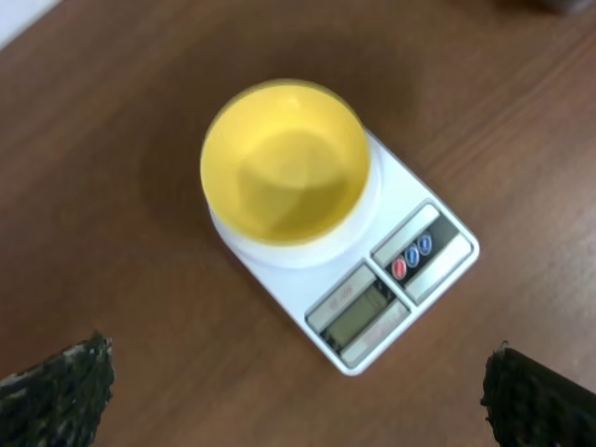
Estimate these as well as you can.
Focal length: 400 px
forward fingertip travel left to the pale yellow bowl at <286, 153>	248 millimetres.
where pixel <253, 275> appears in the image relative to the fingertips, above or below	Above.
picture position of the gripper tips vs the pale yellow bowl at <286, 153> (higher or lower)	Lower.
